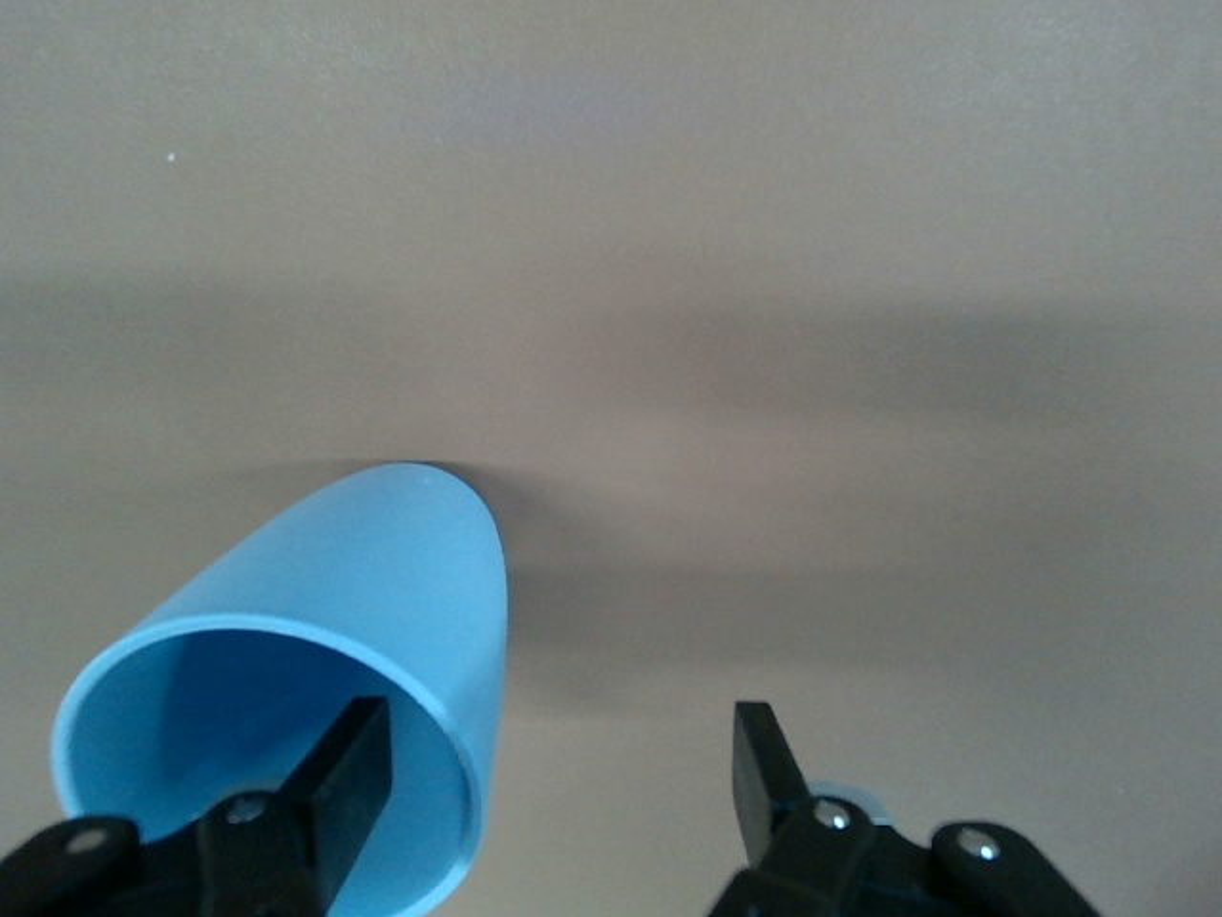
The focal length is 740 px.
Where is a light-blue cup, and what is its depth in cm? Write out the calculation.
Position in the image: (367, 591)
Edge pixels: (160, 606), (496, 734)
Size in the image = sqrt((496 - 160)^2 + (734 - 606)^2) = 360 px
Real size ≈ 6.7 cm
Depth = focal length * real size / size in the image = 740 * 6.7 / 360 = 13.8 cm
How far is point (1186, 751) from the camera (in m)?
0.263
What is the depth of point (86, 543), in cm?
23.4
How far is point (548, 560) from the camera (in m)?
0.235
